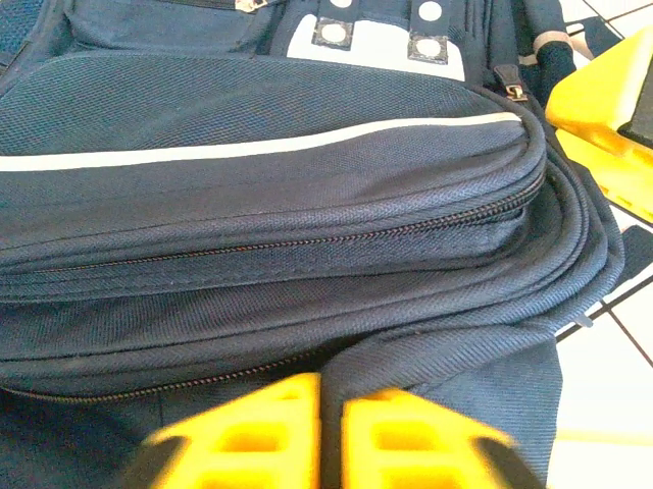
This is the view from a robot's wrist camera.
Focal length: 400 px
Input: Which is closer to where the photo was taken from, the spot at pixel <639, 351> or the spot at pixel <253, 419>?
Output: spot at pixel <253, 419>
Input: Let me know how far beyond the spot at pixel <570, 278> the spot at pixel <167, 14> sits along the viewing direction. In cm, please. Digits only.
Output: 14.2
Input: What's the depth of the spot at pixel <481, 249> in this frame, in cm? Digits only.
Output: 10.8
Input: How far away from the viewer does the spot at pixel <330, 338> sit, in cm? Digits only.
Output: 10.1
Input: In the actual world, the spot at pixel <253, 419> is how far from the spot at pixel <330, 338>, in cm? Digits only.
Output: 3.4
